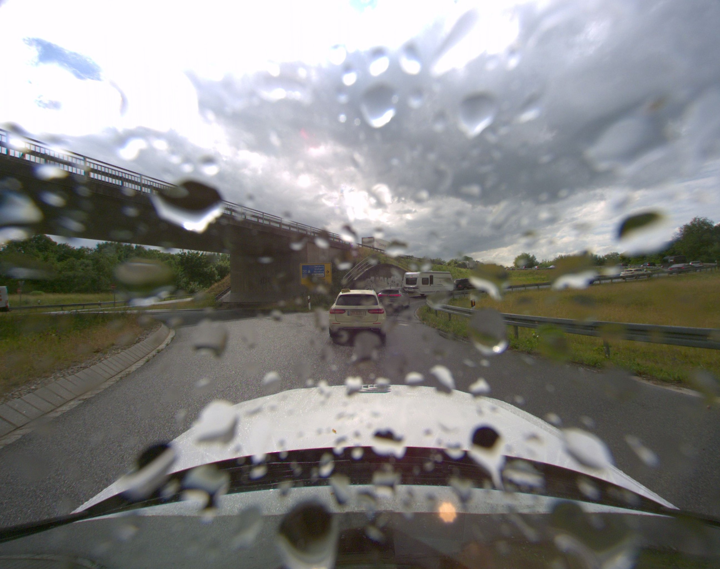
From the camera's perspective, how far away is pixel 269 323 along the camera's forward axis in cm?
1184

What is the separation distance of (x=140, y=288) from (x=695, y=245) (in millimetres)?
122599

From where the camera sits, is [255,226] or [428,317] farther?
[255,226]

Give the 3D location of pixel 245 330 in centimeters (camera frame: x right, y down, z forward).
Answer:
(-441, 175, 998)

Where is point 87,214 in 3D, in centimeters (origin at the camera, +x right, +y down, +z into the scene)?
(-1373, -333, 1335)

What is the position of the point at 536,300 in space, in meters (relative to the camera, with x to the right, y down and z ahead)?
(14.11, 1.46, 22.14)

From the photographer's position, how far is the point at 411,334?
8.82 metres

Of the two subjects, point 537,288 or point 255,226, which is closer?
point 255,226

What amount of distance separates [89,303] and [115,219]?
39.3 m

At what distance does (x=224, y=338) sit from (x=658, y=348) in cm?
1157

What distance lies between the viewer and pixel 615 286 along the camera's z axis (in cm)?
2837

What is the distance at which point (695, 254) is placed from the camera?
64814 millimetres

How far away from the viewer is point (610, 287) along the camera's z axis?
88.8ft

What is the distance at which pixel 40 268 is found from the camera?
47928 mm

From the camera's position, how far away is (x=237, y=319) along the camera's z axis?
45.7 ft

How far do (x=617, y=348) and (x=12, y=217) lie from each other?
80.5ft

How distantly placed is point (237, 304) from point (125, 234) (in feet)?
41.0

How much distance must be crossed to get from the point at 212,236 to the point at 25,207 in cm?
866

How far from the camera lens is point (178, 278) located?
6589 cm

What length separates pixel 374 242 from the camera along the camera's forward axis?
155 feet

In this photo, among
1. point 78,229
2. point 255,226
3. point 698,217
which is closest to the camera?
point 78,229

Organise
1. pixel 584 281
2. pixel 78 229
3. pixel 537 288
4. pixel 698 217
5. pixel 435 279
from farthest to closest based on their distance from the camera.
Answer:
pixel 698 217 → pixel 584 281 → pixel 537 288 → pixel 435 279 → pixel 78 229

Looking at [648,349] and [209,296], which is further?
[209,296]
